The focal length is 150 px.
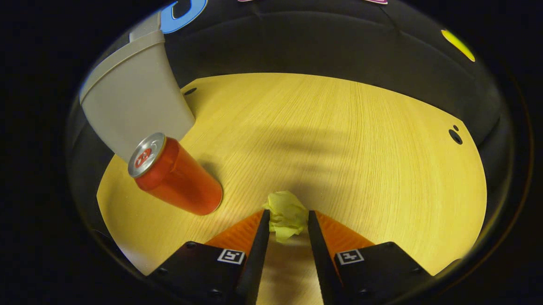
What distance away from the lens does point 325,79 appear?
1.129 ft

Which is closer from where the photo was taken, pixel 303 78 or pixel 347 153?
pixel 347 153

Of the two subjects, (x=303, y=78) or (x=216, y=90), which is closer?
(x=303, y=78)

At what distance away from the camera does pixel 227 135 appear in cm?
25.0

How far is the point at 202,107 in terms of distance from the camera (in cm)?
34.0

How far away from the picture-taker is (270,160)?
203 millimetres

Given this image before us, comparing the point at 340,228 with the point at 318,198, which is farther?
the point at 318,198

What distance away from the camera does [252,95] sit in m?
0.331

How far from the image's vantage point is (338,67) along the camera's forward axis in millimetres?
306

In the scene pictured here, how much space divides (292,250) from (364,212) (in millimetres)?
95

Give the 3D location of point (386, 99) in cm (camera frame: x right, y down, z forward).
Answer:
(27.4, -15.0, 26.2)

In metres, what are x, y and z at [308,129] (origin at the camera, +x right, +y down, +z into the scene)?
(0.058, -0.041, 0.229)

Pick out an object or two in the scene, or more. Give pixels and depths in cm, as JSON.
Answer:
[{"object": "bench", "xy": [357, 138], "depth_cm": 20.4}]

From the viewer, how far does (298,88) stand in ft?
1.071

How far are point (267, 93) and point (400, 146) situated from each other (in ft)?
0.995

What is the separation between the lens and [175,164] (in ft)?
0.334

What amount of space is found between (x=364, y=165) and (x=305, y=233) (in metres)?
0.128

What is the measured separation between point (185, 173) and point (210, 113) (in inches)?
9.53
